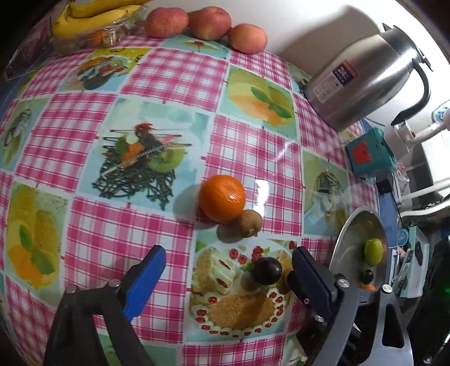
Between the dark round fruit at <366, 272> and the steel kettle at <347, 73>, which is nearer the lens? The steel kettle.
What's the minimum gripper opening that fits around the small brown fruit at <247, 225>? 25 millimetres.
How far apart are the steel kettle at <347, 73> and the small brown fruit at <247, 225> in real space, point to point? 283 millimetres.
